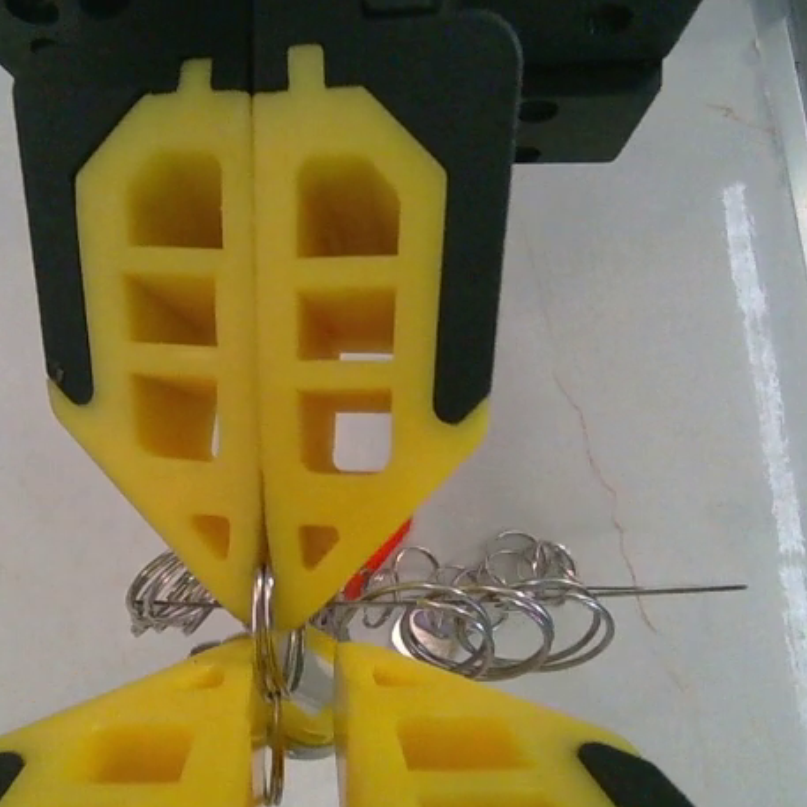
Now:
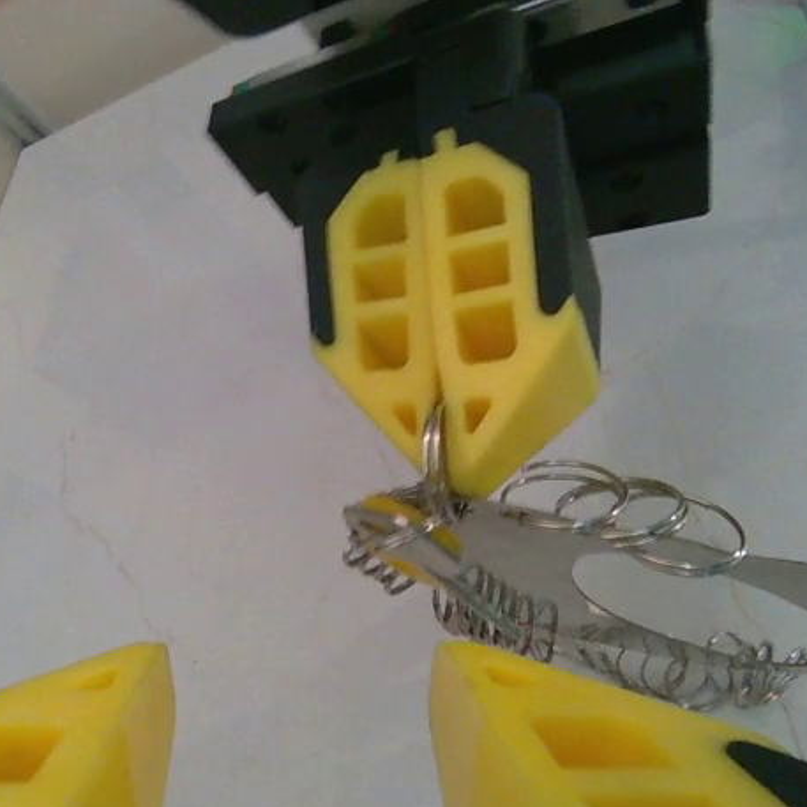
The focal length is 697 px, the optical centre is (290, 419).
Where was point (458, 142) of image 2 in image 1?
moved
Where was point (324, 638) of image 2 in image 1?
hidden
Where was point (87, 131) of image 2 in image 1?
out of view
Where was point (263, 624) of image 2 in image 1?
[85, 520]
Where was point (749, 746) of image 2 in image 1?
on the gripper
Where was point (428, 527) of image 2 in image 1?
moved
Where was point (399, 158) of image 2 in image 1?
moved
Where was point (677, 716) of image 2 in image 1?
on the gripper
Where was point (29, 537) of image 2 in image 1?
out of view
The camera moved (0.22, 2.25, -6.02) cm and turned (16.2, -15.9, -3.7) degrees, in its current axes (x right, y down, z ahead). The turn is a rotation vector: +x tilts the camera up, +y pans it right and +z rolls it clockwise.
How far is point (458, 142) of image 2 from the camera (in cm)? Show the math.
Match in image 1: it moved, so can't triangulate
Depth ≈ 12.6 cm
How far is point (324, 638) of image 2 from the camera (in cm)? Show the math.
Match in image 1: hidden, so can't triangulate
Depth ≈ 33.6 cm
